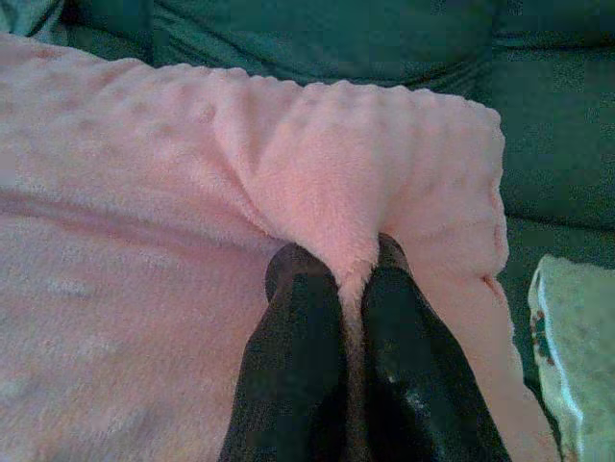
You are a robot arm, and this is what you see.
Which object, the pillow seen at column 336, row 193 or the surface at column 480, row 73, has more distance to the camera? -> the surface at column 480, row 73
Which object, the surface at column 246, row 205 or the surface at column 477, row 134, has more distance to the camera? -> the surface at column 477, row 134
Which object, the surface at column 434, row 238 or the surface at column 115, row 292, has more distance to the camera? -> the surface at column 434, row 238
So how far is the pillow seen at column 336, row 193 from the surface at column 477, row 134? -> about 10.0 cm
Let me know the depth of the surface at column 287, row 199. -> about 9.4 cm
If you stretched a string from the surface at column 246, row 205 straight to the surface at column 287, row 199, how long would it be? -> about 1.5 cm
